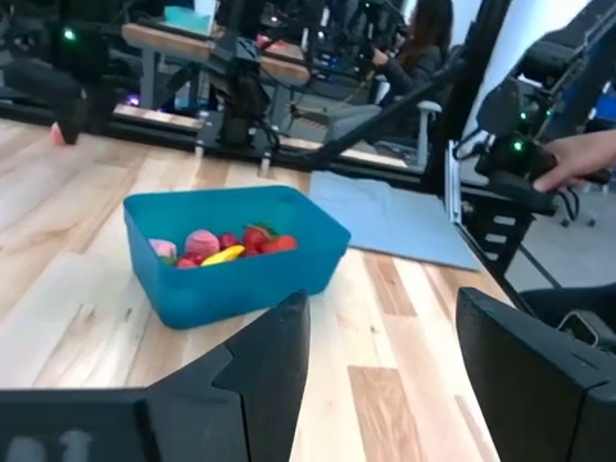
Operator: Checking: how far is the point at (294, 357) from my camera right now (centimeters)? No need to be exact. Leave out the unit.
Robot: 9
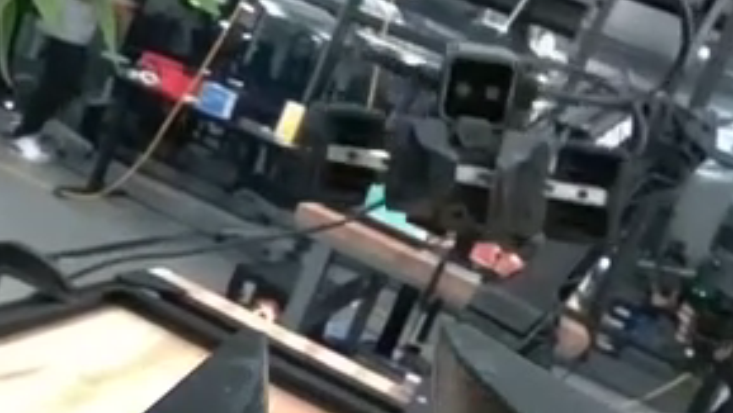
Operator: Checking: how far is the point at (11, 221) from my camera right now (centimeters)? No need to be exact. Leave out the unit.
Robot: 355
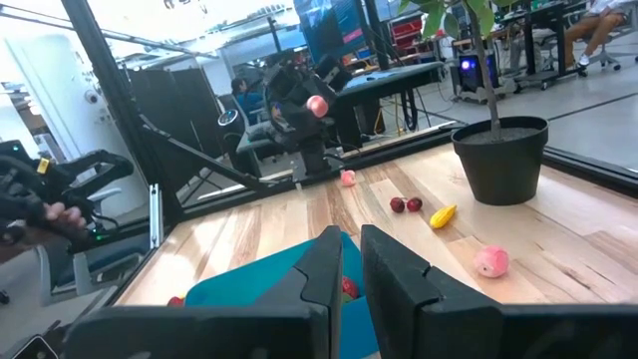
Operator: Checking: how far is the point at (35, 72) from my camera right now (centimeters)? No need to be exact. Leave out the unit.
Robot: 316
